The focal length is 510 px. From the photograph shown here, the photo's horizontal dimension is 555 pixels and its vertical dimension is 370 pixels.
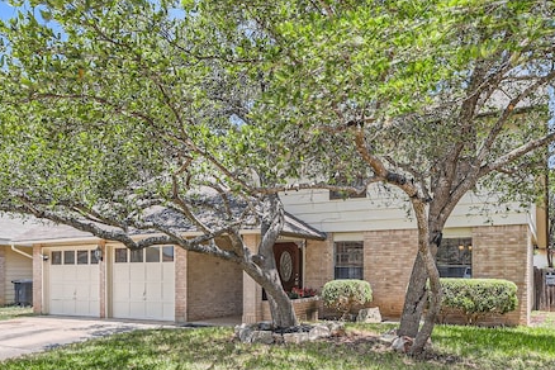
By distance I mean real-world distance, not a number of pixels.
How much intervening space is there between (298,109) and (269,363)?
446 cm

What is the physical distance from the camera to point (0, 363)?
27.7 feet

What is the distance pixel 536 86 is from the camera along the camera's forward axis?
7.45 m

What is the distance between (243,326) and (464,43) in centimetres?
742

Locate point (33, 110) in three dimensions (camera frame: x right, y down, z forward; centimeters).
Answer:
(-294, -89, 605)

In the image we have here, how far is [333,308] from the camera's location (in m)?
13.5

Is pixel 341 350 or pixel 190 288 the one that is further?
pixel 190 288

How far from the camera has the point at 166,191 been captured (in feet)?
25.1

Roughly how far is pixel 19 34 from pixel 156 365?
5.24 meters

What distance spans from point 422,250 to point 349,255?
22.2ft

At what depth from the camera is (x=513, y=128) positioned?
415 inches

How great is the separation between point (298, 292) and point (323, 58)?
9.94 m

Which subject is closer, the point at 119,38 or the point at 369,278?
the point at 119,38

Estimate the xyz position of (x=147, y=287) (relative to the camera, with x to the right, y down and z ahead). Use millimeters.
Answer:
(-3739, 2934, 14562)

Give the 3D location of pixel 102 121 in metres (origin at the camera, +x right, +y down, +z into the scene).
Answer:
(-2.24, -0.82, 6.45)

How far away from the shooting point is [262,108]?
561 centimetres

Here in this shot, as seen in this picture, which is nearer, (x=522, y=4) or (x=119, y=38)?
(x=522, y=4)

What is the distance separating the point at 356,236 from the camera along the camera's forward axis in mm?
14394

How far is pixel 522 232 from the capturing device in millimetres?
12568

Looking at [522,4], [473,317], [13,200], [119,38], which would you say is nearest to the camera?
[522,4]

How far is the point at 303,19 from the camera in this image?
5337mm

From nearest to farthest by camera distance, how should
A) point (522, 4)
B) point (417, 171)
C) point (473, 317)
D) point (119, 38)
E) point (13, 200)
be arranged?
1. point (522, 4)
2. point (119, 38)
3. point (13, 200)
4. point (417, 171)
5. point (473, 317)

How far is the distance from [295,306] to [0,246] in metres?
12.5
